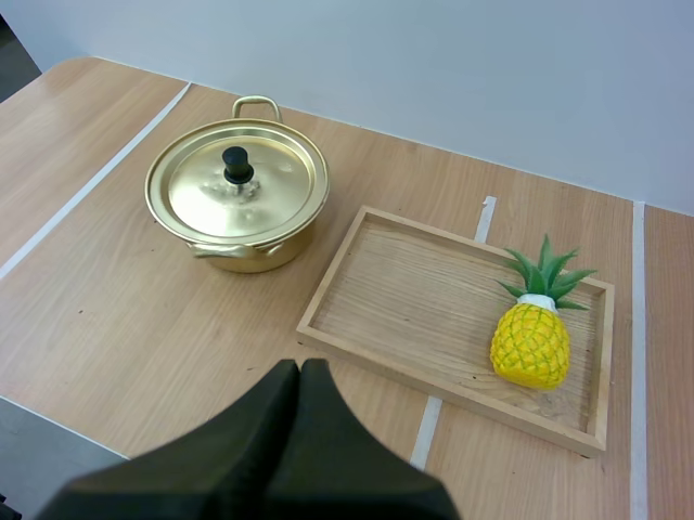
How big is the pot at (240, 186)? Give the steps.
True size ≈ 16.8 cm
Opposite edges: (189, 132), (300, 251)
Size in the image = √((300 - 189)² + (251 - 132)²) = 163 px
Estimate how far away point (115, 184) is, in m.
0.499
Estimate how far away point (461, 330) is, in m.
0.390
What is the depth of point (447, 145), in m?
0.535
